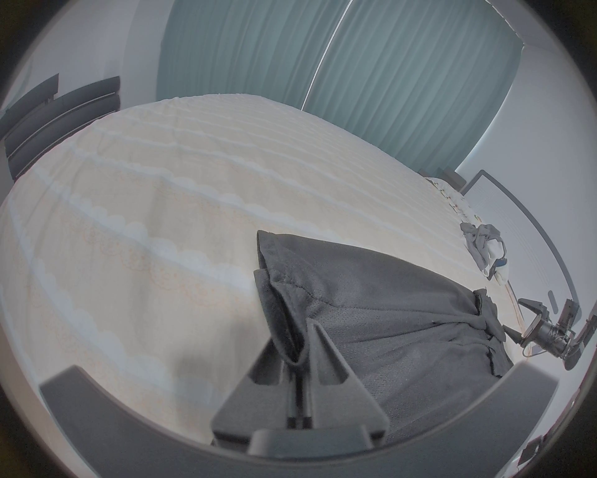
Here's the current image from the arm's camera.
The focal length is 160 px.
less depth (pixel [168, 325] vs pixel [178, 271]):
Pixel [168, 325].
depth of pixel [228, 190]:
16.1 cm.
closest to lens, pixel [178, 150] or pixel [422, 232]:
Pixel [178, 150].
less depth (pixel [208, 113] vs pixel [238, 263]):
Pixel [238, 263].
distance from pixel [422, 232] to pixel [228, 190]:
36.8 cm.
